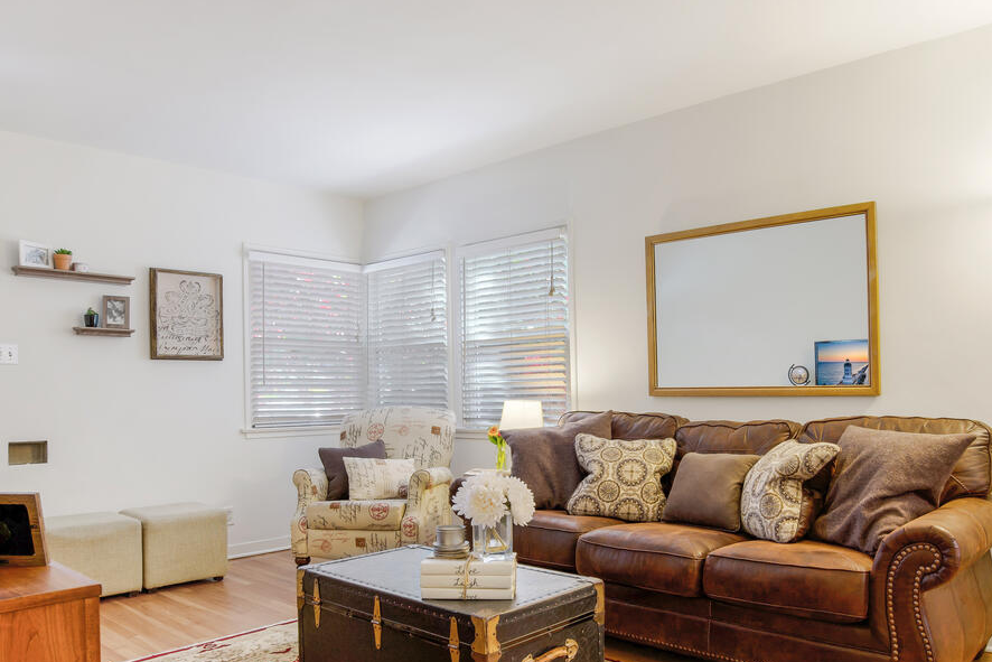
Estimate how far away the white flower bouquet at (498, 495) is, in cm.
238.7
